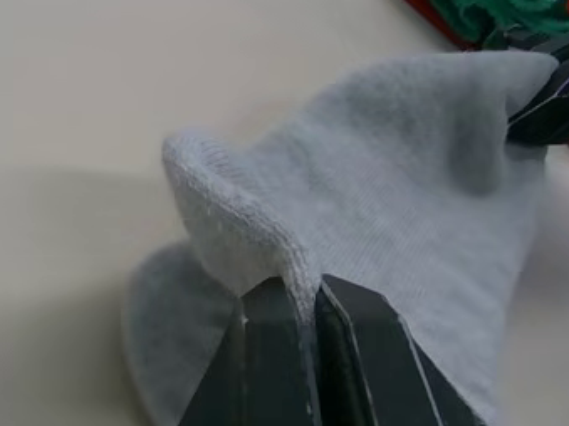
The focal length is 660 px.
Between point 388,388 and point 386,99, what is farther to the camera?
point 386,99

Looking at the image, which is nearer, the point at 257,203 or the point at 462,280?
the point at 257,203

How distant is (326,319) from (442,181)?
13.9 cm

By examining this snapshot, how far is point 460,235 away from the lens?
0.670ft

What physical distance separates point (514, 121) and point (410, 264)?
9.3cm

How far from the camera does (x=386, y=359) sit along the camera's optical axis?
0.071 meters

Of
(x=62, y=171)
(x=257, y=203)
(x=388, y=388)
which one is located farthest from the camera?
(x=62, y=171)

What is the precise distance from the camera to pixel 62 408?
12.0cm

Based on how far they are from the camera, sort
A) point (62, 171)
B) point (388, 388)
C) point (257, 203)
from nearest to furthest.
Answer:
point (388, 388)
point (257, 203)
point (62, 171)

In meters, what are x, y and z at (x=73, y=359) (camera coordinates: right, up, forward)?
(-0.042, -0.029, 0.127)

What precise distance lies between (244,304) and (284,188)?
8.3cm

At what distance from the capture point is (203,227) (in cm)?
10.8

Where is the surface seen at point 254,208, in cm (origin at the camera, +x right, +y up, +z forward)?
(-0.5, 0.1, 9.8)

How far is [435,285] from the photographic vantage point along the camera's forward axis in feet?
0.586

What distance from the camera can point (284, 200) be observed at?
15.7cm

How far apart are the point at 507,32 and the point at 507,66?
0.668 ft

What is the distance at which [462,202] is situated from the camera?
21.6 centimetres

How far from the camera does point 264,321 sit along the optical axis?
2.92 inches

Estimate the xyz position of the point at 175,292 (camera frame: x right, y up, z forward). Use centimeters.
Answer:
(-2.4, -1.7, 14.0)

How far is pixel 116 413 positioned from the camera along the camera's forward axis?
0.411 ft

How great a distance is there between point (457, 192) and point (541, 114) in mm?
53

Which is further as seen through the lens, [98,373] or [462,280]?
[462,280]

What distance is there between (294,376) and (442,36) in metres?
0.380
